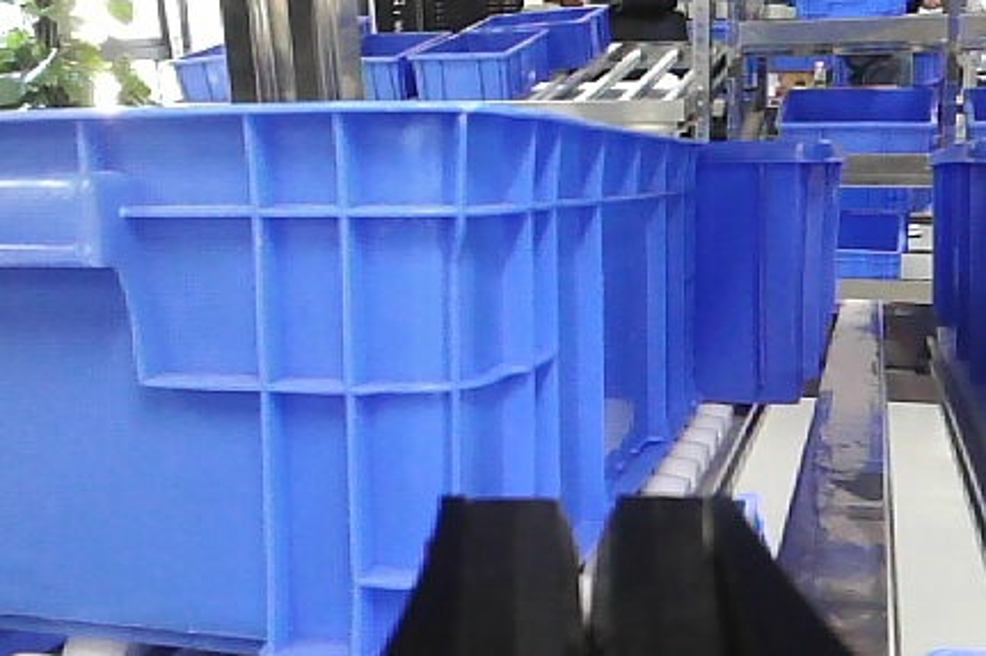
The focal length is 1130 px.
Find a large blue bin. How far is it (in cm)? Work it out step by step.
Position in the image: (765, 193)
Edges: (762, 400), (769, 141)
Apparent size = sqrt((769 - 762)**2 + (400 - 141)**2) = 259 px
Actual size ~ 16.9 cm
Depth = focal length * actual size / apparent size = 1130 * 16.9 / 259 = 73.7 cm
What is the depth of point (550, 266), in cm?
38.9
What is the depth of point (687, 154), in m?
0.65
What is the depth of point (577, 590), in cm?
9.8
